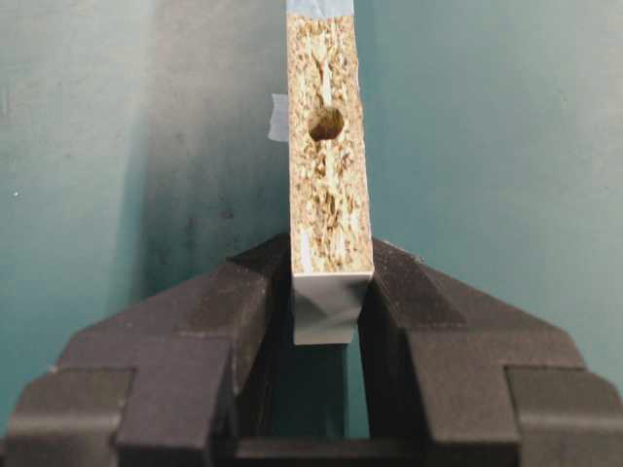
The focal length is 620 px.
| shallower of pixel (x=388, y=208) and pixel (x=328, y=94) | pixel (x=328, y=94) |
| range to pixel (x=23, y=359) (inches) | 8 |
| depth of pixel (x=585, y=128) (inches) | 9 |
| distance between pixel (x=230, y=196) and pixel (x=585, y=128) (inches) | 6 |
| pixel (x=140, y=153) range from camera (inches) | 9 |
| lens-to-pixel (x=341, y=242) distance (inches) | 6 |
